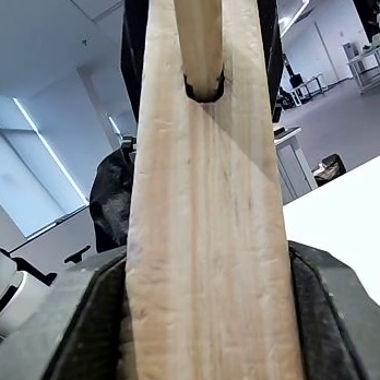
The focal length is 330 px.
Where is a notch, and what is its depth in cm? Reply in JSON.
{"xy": [196, 88], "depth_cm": 9.4}
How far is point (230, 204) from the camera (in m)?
0.09
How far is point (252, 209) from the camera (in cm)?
8.5
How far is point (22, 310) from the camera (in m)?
0.31
